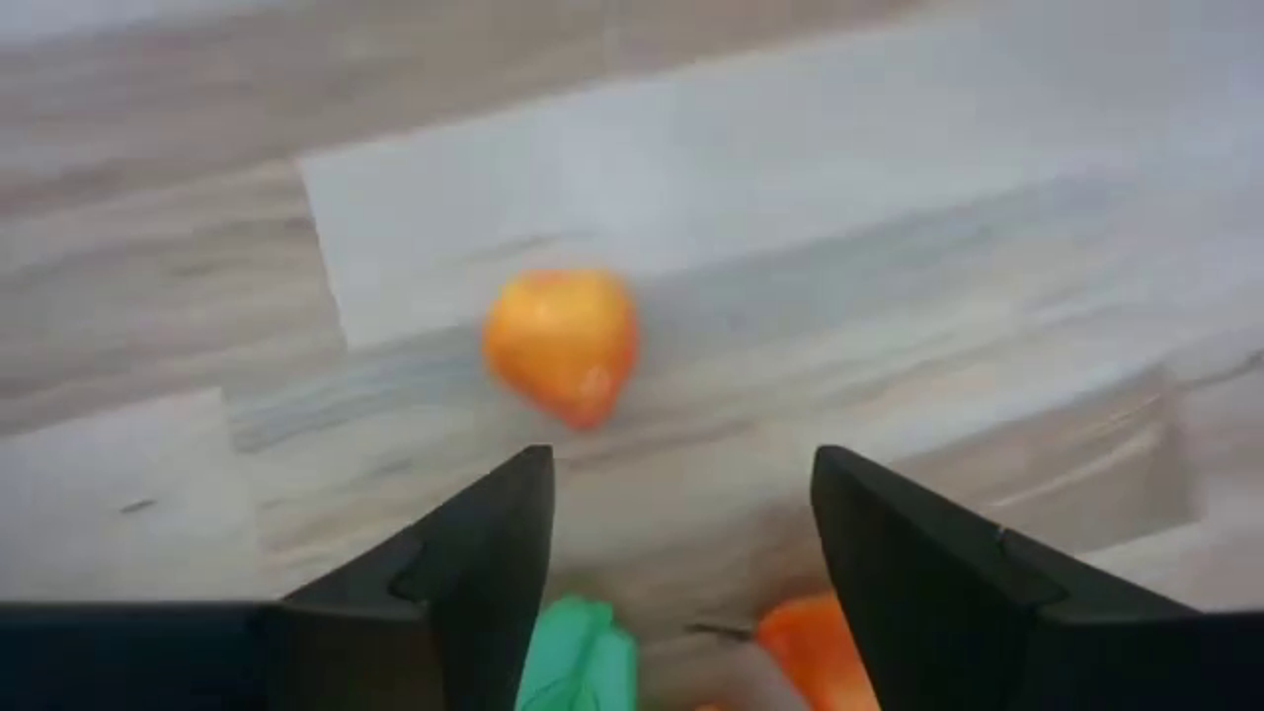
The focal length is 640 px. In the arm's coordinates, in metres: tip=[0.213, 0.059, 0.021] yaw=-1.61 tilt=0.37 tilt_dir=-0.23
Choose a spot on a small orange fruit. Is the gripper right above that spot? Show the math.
Small orange fruit: pixel (559, 332)
Spot straight below the gripper: (669, 448)
Gap right in the picture ≈ -0.023 m
Gap up in the picture ≈ 0.025 m
Picture right, in the arm's axes = (cos(yaw), sin(yaw)) = (cos(-1.61), sin(-1.61)) = (-0.039, -0.999)
Picture up, in the arm's axes = (-sin(yaw), cos(yaw)) = (0.999, -0.039)
Move = gap right × picture right + gap up × picture up = -0.023 × (-0.039, -0.999) + 0.025 × (0.999, -0.039) = (0.026, 0.022) m
Target = tip + move = (0.213, 0.059) + (0.026, 0.022) = (0.239, 0.081) m
Distance to move = √(0.026² + 0.022²) = 0.034 m
Lined up (within 0.02 m)? 0.034 ≥ 0.02, so no
